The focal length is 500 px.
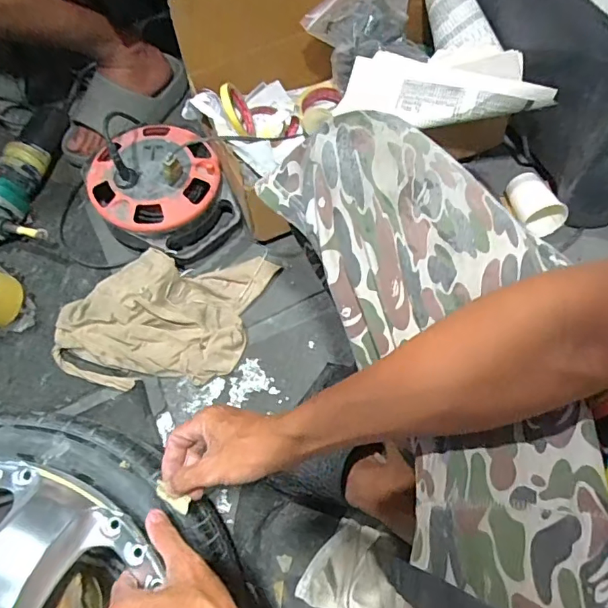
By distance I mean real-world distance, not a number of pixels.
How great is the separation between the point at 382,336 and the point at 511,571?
0.187 metres

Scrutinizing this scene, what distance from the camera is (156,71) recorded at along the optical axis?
2.972 feet

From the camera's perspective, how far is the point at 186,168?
78.2 cm

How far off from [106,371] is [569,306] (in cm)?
63.8

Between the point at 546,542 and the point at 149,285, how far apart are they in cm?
58.9

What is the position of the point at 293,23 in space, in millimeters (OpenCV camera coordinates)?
(-18, -453, 805)

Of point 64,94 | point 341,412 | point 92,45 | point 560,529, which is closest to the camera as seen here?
point 560,529

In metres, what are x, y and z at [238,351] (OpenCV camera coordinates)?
(-0.097, 0.071, 0.735)

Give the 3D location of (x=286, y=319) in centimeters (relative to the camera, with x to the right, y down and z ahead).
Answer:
(-2.7, 2.4, 76.5)

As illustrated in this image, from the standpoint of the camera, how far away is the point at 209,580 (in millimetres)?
369

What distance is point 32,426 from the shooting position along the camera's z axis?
0.550 meters

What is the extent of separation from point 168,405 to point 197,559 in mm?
345

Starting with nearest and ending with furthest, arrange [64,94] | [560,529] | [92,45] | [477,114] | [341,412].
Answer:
[560,529], [341,412], [477,114], [92,45], [64,94]

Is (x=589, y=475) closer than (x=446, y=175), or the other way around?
(x=589, y=475)

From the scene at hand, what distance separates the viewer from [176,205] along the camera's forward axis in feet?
2.470

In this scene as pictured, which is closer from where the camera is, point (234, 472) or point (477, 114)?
point (234, 472)

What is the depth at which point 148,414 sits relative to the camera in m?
0.696

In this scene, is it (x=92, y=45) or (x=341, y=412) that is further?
(x=92, y=45)

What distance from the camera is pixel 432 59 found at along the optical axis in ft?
2.590

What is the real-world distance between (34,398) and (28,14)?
54.7cm

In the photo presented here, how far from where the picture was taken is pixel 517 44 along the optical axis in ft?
2.429

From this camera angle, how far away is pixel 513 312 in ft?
1.010

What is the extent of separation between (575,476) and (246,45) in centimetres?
75.0
